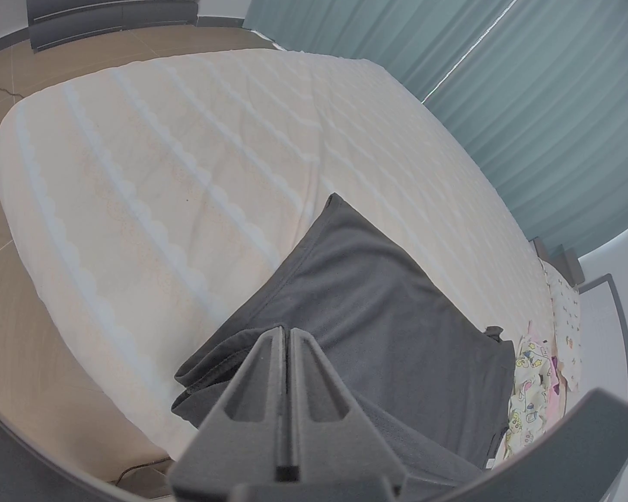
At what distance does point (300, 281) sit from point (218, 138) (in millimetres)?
204

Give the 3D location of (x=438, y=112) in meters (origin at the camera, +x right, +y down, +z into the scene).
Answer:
(0.835, -0.857, 1.198)

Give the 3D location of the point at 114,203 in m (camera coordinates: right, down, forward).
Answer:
(-0.184, -0.039, 0.157)

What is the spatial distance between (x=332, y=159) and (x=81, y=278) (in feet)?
1.17

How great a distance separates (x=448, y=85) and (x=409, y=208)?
1302 mm

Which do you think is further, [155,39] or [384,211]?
[155,39]

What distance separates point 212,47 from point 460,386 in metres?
1.97

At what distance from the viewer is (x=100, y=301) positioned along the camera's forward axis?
5.15 inches

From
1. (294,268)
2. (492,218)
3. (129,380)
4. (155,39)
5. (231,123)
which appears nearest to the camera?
(129,380)

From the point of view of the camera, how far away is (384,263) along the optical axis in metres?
0.30

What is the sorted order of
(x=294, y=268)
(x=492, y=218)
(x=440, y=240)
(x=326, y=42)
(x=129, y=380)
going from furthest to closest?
1. (x=326, y=42)
2. (x=492, y=218)
3. (x=440, y=240)
4. (x=294, y=268)
5. (x=129, y=380)

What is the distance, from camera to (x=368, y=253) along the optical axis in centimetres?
29.0

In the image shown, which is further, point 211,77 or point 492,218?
point 492,218

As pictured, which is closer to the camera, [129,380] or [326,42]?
[129,380]

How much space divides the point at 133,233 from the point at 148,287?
52 millimetres

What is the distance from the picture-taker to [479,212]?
26.25 inches

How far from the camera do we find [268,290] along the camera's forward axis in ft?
0.68

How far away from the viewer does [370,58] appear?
1.18m

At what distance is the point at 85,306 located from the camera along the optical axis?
0.405ft

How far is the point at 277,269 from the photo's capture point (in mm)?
220

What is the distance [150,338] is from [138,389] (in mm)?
44

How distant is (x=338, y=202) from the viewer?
0.29m

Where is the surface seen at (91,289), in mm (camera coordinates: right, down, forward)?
(-175, 38, 129)
